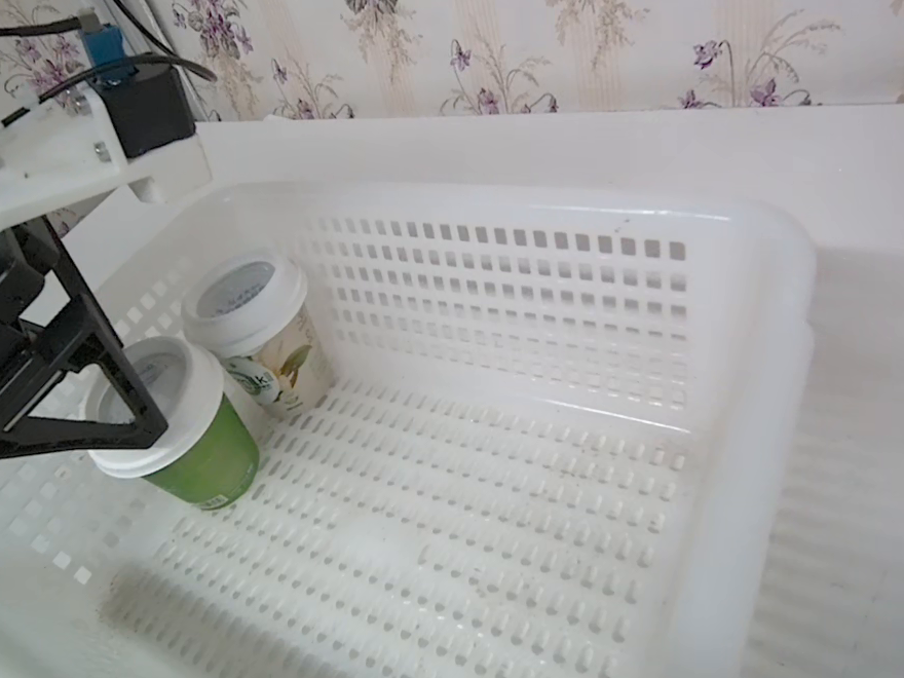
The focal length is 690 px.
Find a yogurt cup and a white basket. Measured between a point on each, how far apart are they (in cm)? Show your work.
Yogurt cup: at (250, 321), depth ≈ 37.5 cm
White basket: at (455, 611), depth ≈ 30.9 cm
Difference in the image plane ≈ 16.6 cm
Depth difference = 37.5 - 30.9 = 6.6 cm
Distance = sqrt(difference in the image plane^2 + depth difference^2) = sqrt(16.6^2 + 6.6^2) = 17.9 cm
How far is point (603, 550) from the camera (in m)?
0.308
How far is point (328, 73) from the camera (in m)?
0.721
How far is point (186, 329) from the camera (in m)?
0.386
